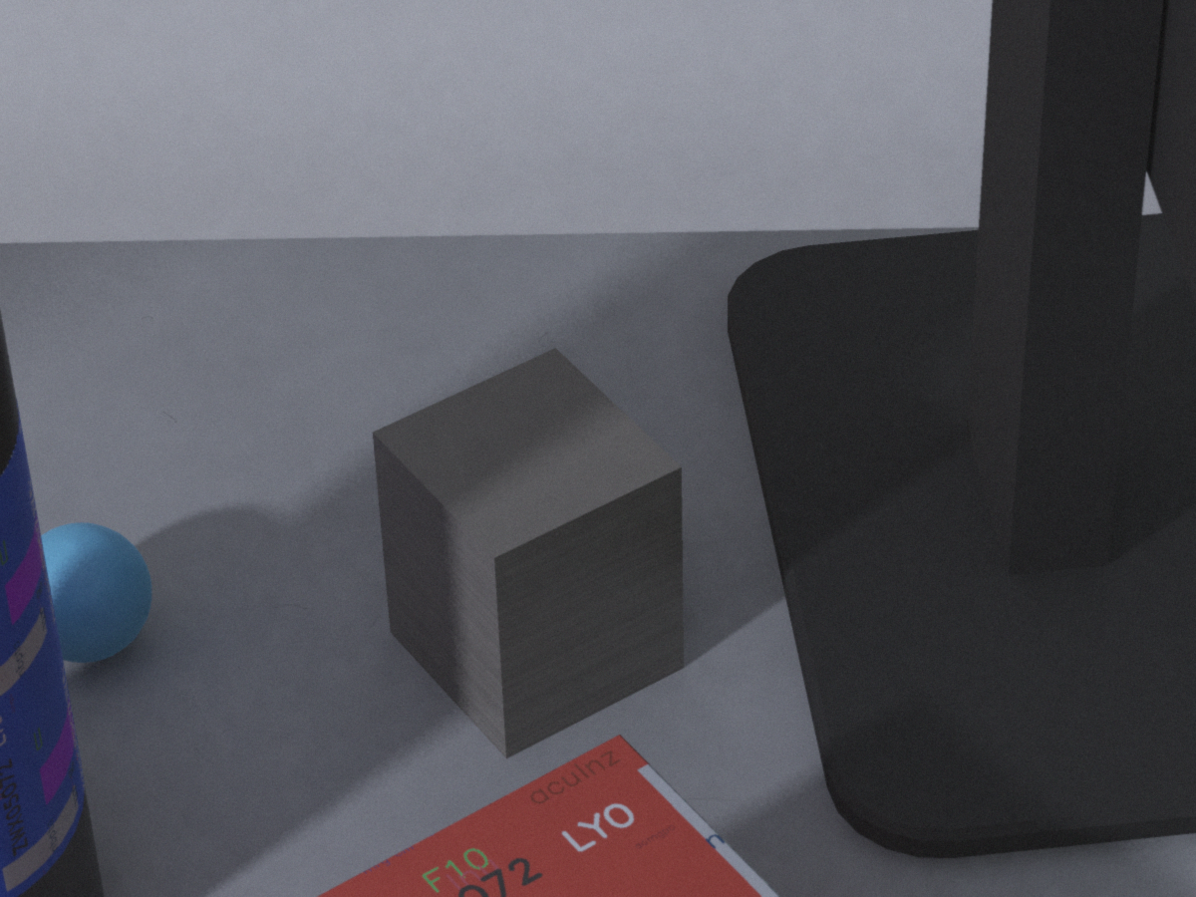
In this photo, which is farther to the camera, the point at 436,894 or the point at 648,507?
the point at 648,507

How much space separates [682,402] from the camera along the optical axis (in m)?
0.958

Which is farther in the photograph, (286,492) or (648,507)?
(286,492)

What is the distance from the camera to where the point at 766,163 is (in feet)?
8.398

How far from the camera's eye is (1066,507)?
0.878 meters

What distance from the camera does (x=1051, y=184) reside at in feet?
2.657

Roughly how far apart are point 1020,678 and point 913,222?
1.659m

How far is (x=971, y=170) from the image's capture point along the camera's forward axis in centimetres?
254.8

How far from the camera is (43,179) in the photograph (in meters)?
2.566

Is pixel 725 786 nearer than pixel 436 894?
No

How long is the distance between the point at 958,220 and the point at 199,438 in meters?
1.603

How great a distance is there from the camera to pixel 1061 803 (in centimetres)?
83.5

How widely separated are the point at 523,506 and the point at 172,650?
114 millimetres

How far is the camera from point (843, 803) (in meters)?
0.841

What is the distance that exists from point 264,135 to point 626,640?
5.818ft

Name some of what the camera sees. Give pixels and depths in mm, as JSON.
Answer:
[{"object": "block", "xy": [531, 550], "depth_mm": 825}]

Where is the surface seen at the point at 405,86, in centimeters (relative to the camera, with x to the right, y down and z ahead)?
(-14.2, -26.6, 263.9)

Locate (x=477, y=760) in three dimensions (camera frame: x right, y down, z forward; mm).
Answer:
(-29, 75, 863)
